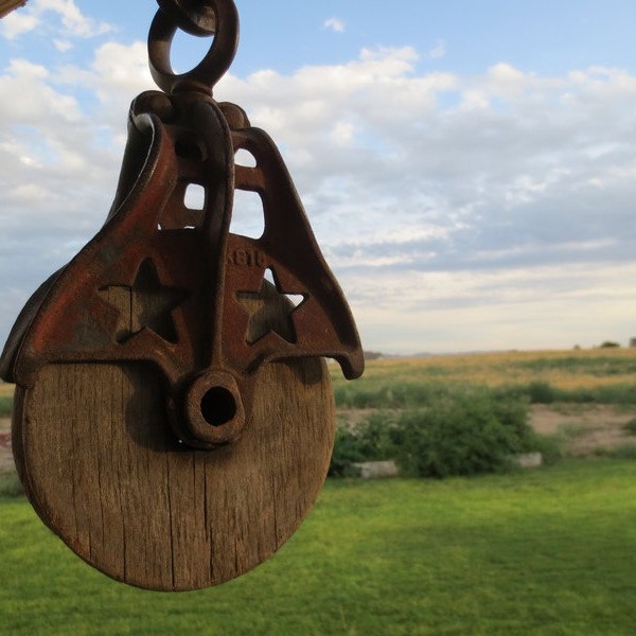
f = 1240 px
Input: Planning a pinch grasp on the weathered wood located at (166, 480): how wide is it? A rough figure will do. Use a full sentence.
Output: From the image, the width of the weathered wood located at (166, 480) is estimated at 139 mm.
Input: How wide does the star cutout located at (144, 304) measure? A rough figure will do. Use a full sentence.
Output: Width-wise, the star cutout located at (144, 304) comes in at 37 mm.
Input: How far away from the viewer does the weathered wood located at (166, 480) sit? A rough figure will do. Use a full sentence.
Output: The photo places the weathered wood located at (166, 480) at a depth of 562 mm.
